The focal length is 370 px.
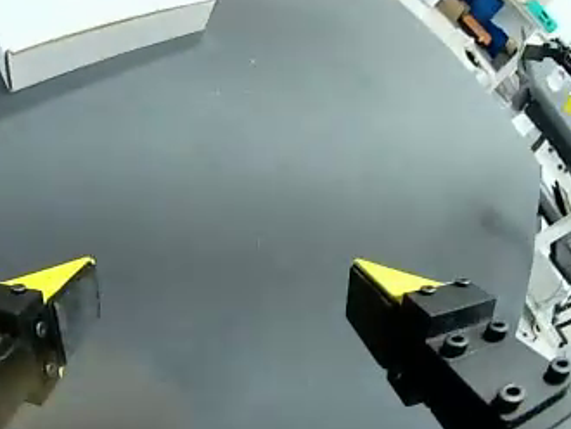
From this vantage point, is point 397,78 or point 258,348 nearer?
point 258,348

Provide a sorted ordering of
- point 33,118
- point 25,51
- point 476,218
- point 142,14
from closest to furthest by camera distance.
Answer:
point 25,51, point 33,118, point 142,14, point 476,218

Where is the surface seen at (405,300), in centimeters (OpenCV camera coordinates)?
(3.0, 2.2, 8.5)

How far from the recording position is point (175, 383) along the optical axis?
18.2 centimetres

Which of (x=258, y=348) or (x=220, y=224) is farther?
(x=220, y=224)

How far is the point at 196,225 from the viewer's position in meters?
0.228

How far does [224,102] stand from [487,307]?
25.5cm

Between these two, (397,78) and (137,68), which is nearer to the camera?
(137,68)

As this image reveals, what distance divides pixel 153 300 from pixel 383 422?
18.2 cm

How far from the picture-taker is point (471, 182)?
412 mm

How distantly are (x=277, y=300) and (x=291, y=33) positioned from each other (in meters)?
0.291

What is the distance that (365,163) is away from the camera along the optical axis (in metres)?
0.330

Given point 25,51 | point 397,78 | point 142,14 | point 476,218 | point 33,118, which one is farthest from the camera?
point 397,78

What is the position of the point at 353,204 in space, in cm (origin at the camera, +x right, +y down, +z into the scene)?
(5.6, -0.7, 30.0)

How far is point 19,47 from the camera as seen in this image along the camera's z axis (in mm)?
171

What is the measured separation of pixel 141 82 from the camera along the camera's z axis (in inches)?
9.91

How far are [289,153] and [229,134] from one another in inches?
2.06

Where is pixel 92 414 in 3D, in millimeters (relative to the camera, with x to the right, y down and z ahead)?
(-92, 112, 153)

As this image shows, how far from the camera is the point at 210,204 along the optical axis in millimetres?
239

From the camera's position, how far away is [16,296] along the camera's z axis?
0.211 ft

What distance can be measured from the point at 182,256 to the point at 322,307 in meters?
0.100

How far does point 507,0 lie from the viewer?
10.290 feet

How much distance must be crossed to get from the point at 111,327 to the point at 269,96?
0.751 feet
